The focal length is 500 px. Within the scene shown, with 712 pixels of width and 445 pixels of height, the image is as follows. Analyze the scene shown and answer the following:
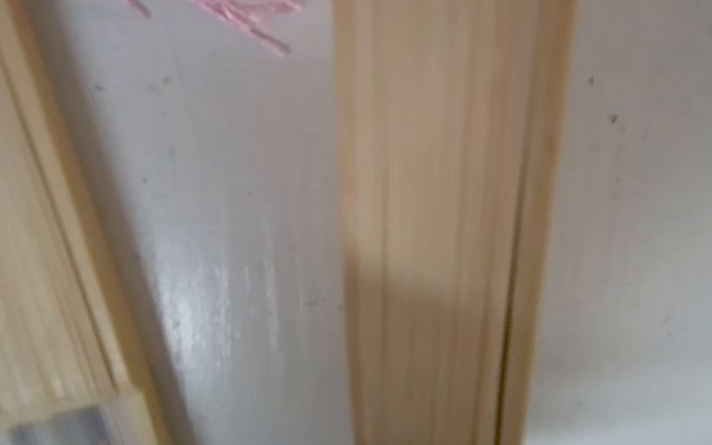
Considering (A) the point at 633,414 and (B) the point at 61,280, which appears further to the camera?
(A) the point at 633,414

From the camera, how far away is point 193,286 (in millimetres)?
98

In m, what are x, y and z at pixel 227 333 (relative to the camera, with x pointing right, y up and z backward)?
(-0.024, -0.020, -0.102)

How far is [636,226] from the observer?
0.106m

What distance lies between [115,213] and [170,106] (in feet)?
0.066

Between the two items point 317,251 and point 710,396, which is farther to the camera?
point 710,396

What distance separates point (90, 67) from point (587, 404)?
123 mm

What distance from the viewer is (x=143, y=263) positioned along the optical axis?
0.096m

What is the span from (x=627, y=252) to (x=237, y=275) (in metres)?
0.085

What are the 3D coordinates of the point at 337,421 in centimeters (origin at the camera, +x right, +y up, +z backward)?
(-0.3, -4.1, -11.1)

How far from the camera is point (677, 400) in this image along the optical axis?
0.120m

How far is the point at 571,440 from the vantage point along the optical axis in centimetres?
12.0

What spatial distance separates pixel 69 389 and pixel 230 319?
0.031 meters

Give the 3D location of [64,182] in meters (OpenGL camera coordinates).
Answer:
(-0.046, 0.006, -0.087)

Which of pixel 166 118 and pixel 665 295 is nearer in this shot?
pixel 166 118

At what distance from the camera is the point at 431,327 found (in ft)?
0.244

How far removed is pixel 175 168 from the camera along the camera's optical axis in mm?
92

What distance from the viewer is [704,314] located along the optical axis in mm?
114

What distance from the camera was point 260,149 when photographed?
0.092 m

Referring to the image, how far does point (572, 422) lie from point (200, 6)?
0.384ft

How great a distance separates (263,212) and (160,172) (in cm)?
1.8
